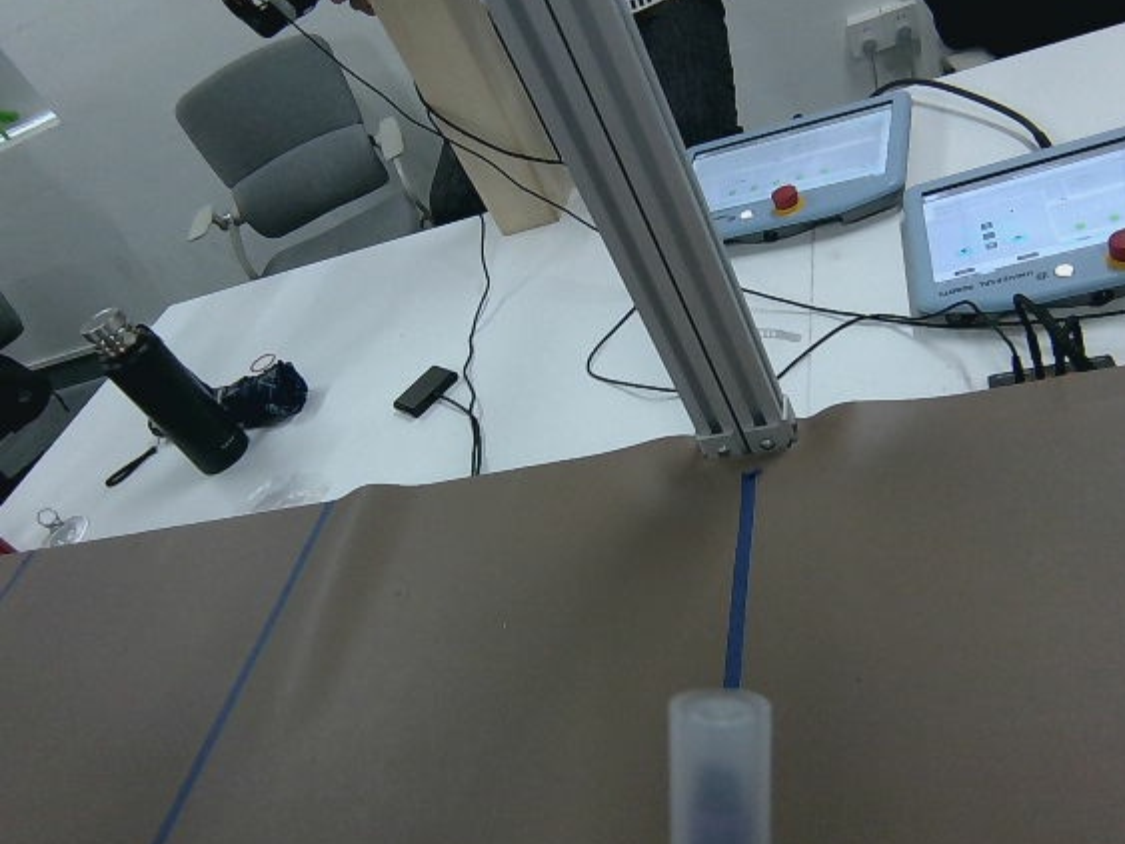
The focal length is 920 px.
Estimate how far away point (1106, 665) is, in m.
0.464
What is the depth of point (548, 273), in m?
1.209
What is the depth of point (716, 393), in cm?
62.9
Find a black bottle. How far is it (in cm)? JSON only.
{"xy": [140, 365], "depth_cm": 106.3}
